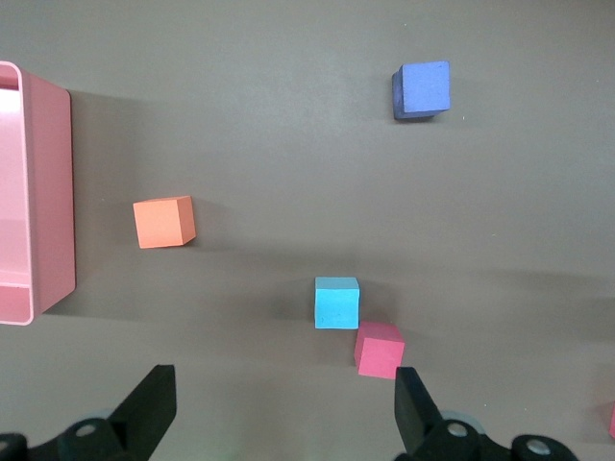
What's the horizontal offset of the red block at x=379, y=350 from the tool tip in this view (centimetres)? It's 10.7 cm to the right.
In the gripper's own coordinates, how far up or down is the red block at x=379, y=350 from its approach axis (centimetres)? Move the gripper 13.3 cm down.
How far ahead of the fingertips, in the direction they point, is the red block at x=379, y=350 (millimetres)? 354 mm.
